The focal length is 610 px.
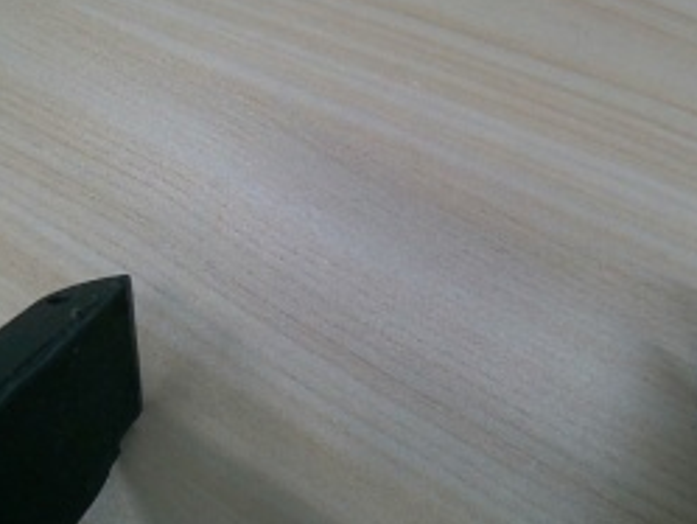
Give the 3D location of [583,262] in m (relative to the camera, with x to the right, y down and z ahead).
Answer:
(0.043, 0.000, 0.111)

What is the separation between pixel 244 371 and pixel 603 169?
0.08m

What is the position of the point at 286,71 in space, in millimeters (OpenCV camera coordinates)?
(-13, -42, 133)

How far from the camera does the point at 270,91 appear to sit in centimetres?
13.0

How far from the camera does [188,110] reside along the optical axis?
128 millimetres

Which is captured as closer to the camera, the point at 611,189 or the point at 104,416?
the point at 104,416

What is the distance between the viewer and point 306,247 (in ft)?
0.37

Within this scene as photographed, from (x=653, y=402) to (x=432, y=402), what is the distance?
1.44 inches

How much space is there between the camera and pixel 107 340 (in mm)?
76

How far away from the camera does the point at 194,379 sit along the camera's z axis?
0.339 feet

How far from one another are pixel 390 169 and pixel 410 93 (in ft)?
0.07

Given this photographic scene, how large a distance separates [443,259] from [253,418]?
0.04 m

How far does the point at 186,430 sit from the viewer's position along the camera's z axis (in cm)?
10.0

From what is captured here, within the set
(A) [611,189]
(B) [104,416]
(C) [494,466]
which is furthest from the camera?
(A) [611,189]

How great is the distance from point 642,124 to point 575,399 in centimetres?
6.1

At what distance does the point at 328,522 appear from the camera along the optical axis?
93 mm

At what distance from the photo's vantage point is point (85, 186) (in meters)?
0.12

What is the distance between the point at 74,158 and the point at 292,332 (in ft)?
0.20

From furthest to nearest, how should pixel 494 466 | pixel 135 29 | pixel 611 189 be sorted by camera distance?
pixel 135 29 > pixel 611 189 > pixel 494 466

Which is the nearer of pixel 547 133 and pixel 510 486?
pixel 510 486

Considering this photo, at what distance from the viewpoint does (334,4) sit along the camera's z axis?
141mm

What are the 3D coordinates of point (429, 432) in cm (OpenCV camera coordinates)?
(1.3, 2.8, 9.8)
